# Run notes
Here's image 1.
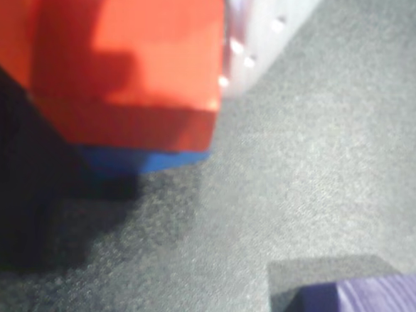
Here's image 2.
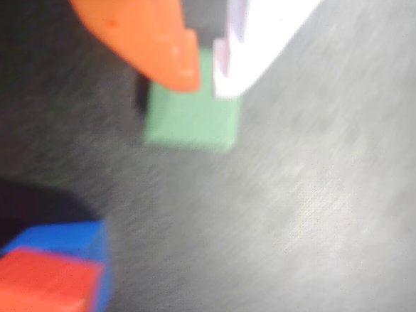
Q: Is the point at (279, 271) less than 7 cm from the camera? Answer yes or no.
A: no
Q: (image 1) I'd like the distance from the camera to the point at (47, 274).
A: 10.6 cm
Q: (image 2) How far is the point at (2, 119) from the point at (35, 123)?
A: 0.8 cm
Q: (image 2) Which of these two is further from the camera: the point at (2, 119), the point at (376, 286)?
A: the point at (376, 286)
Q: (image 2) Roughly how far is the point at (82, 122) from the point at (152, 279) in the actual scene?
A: 5.1 cm
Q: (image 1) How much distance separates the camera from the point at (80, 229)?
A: 11.1 cm
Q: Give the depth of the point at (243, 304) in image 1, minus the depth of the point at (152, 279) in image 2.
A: -2.6 cm
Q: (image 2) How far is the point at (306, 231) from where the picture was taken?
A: 13.8 cm
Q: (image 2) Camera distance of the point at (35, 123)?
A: 11.3 cm
